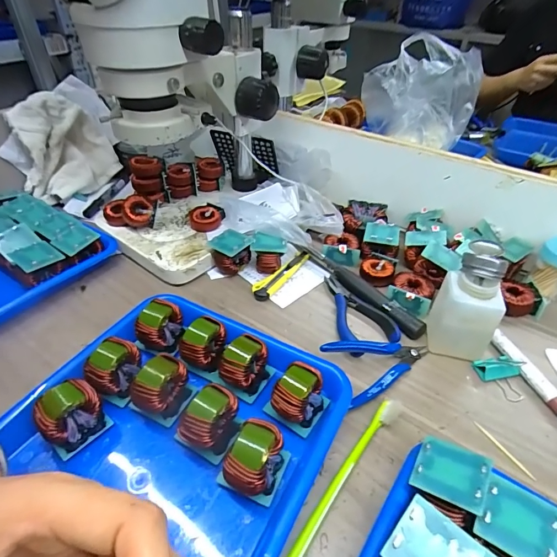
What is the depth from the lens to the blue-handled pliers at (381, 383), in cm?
38.9
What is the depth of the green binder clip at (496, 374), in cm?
37.8
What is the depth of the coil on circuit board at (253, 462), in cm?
29.5
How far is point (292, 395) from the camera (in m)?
0.317
